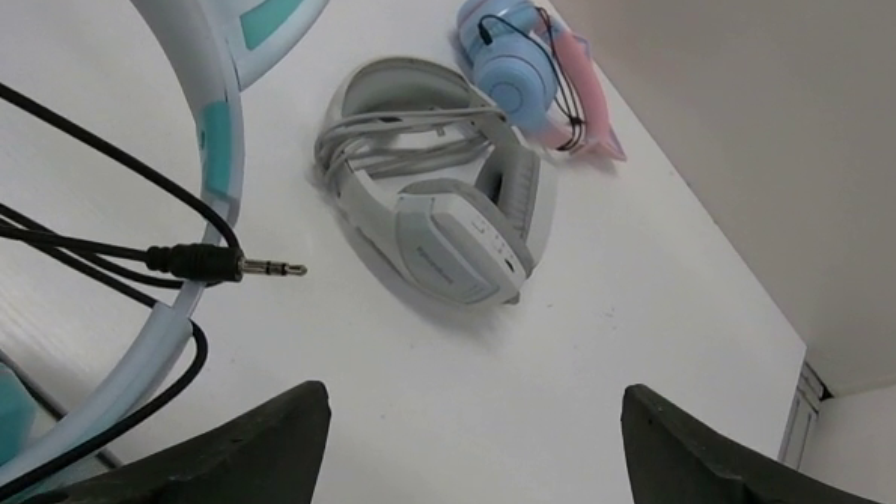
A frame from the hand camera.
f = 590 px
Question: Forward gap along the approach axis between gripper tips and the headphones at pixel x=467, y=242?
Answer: 9.1 inches

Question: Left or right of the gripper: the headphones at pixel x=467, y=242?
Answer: left

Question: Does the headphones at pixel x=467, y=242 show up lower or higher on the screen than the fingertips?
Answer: higher

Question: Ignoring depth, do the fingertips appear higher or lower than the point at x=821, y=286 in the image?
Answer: lower

